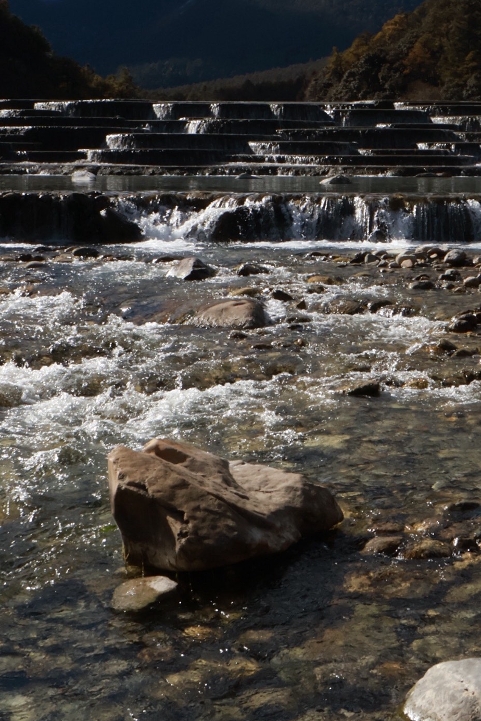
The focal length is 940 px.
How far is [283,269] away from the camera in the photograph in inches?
622

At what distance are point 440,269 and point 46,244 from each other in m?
8.78

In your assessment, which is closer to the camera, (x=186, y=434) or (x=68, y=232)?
(x=186, y=434)

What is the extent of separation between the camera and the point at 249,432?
749 cm

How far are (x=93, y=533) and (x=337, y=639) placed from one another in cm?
181

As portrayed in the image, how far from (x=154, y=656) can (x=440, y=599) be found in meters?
1.38

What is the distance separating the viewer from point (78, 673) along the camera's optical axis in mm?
4296

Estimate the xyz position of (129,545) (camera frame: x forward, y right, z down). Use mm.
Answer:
(5263, -569, 944)

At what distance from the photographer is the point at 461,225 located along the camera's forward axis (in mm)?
18733

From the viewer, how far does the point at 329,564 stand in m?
5.21

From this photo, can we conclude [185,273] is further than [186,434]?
Yes

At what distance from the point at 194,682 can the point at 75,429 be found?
3.77m

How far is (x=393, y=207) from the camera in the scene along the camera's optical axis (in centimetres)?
1922

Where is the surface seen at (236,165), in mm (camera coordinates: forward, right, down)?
(26086, -122, -5472)

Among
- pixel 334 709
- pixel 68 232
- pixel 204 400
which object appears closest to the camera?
pixel 334 709

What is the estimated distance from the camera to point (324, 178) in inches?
904

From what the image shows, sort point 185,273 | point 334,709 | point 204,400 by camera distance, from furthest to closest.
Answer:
1. point 185,273
2. point 204,400
3. point 334,709

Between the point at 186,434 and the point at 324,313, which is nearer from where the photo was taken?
the point at 186,434

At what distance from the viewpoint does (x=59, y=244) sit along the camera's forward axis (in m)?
20.3

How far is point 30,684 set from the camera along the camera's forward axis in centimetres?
425

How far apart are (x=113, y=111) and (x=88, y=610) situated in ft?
142

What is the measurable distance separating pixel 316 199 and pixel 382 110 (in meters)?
28.6

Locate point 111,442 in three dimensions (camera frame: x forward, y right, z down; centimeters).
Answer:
(734, -95, 58)
